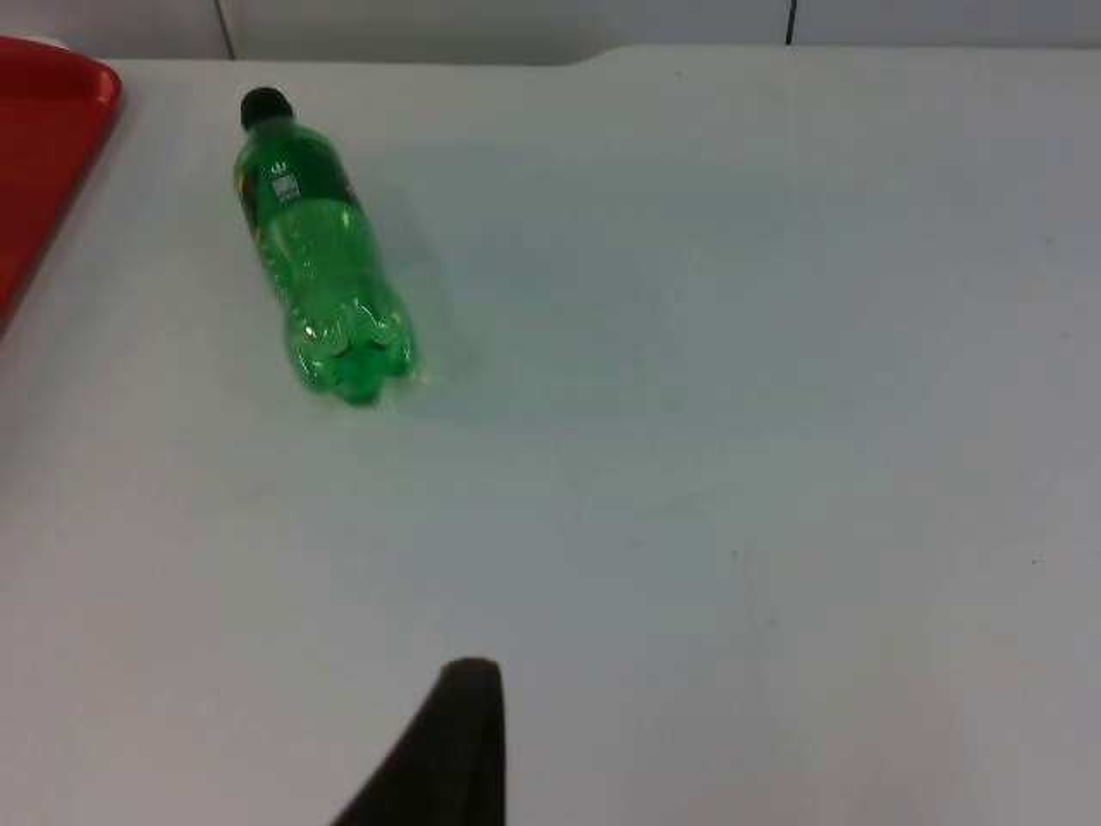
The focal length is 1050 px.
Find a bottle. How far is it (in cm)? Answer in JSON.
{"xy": [346, 327], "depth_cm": 50.0}
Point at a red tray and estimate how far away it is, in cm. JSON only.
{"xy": [59, 95], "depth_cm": 70.5}
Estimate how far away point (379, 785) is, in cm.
8.3
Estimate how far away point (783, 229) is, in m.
0.606
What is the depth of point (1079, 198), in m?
0.613
